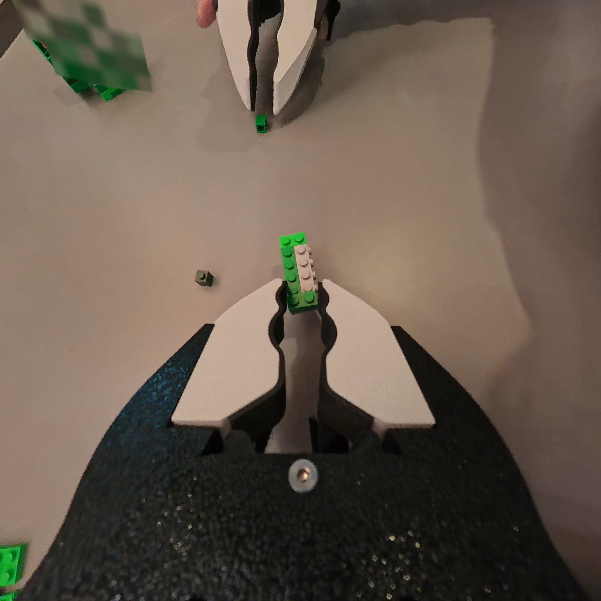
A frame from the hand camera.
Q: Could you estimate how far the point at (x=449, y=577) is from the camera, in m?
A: 0.038 metres.
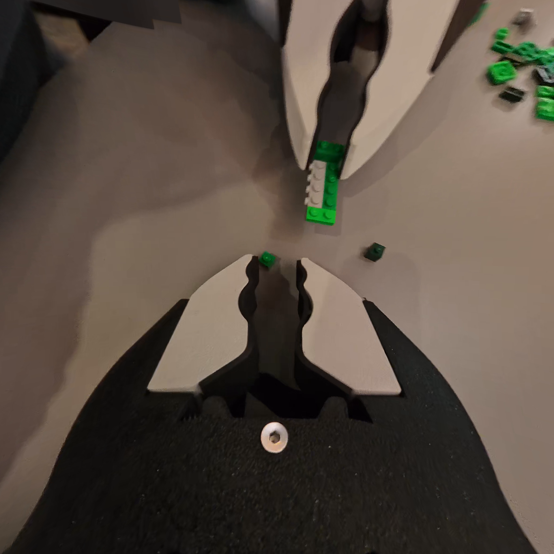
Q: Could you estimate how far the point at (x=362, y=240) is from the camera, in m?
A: 0.158 metres.
